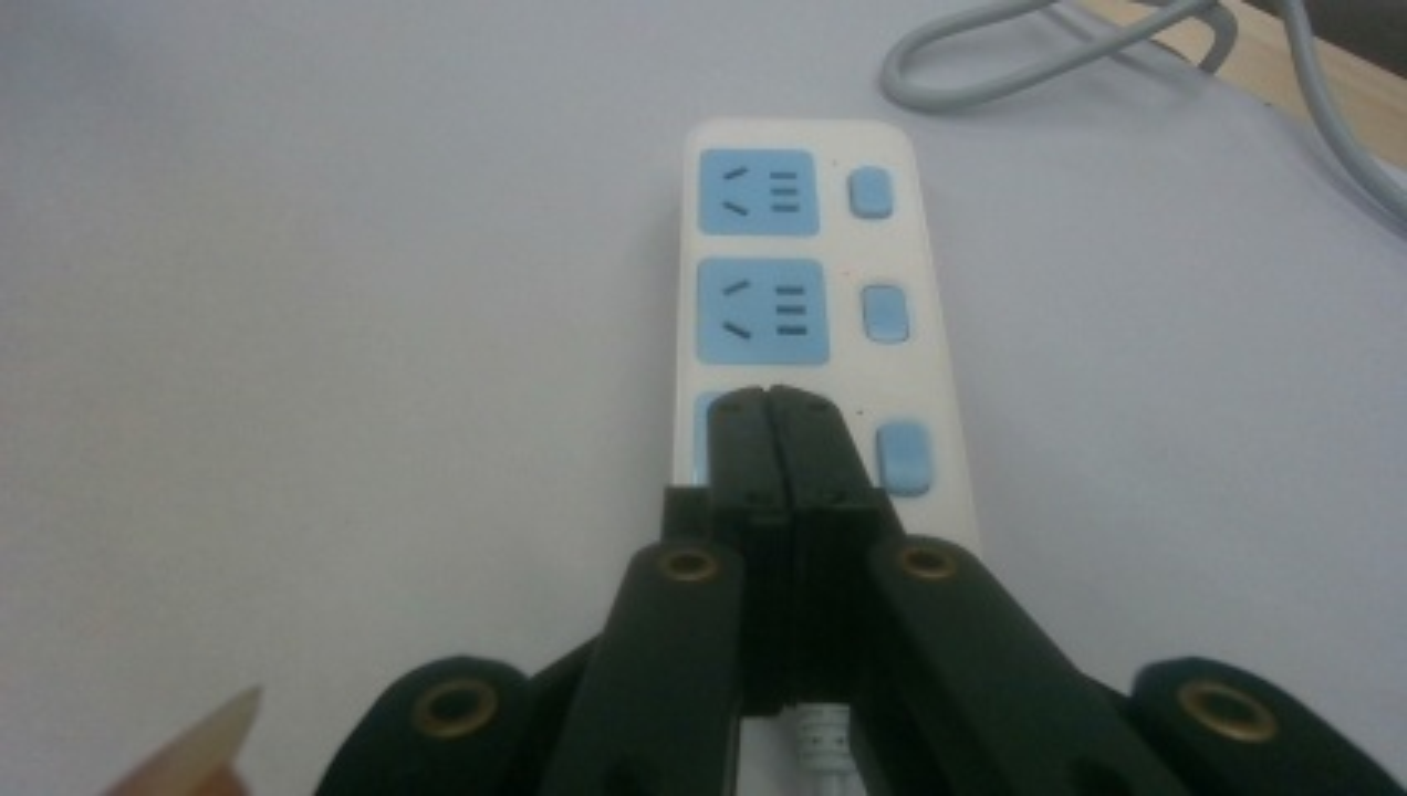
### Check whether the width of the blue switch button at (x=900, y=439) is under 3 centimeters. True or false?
True

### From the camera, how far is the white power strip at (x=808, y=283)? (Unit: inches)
7.7 inches

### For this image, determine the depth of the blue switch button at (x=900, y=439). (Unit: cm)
17.3 centimeters

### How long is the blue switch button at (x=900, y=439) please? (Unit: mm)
18 millimeters

